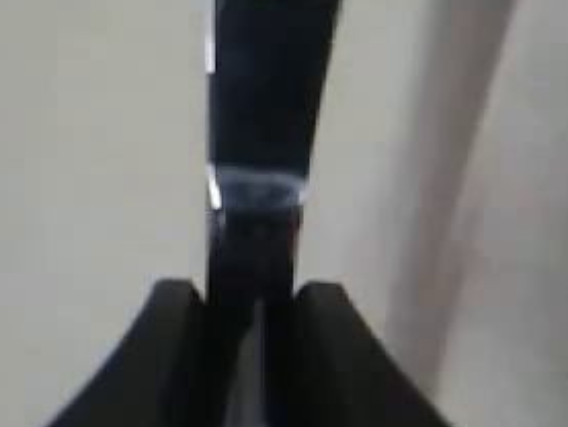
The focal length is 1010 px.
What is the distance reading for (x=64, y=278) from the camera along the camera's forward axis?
0.202 metres

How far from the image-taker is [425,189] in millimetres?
174

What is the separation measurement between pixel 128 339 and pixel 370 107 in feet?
0.285

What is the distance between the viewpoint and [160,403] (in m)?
0.088

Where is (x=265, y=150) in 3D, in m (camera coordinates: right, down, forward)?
(-0.002, -0.007, 0.107)

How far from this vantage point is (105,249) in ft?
0.650

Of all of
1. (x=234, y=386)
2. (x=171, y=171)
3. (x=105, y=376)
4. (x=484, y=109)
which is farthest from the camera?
(x=171, y=171)

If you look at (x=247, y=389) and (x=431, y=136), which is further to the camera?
(x=431, y=136)

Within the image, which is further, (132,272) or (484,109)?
(132,272)

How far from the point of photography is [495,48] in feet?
0.550

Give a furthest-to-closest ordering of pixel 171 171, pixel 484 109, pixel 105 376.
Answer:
pixel 171 171 → pixel 484 109 → pixel 105 376

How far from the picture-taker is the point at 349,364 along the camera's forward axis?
9.8 cm

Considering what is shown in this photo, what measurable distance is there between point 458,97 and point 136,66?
6.2 cm

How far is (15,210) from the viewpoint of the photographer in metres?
0.204

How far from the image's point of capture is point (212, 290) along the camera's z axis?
0.373 feet

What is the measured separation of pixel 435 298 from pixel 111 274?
6.3 cm

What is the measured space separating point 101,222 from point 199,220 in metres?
0.021

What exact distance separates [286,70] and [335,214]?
8.0 centimetres

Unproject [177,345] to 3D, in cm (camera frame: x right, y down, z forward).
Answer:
(-1.0, 1.3, 9.9)

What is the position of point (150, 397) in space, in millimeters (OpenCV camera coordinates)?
(-12, 16, 89)

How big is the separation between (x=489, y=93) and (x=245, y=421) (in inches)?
3.03

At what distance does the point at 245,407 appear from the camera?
11.8cm
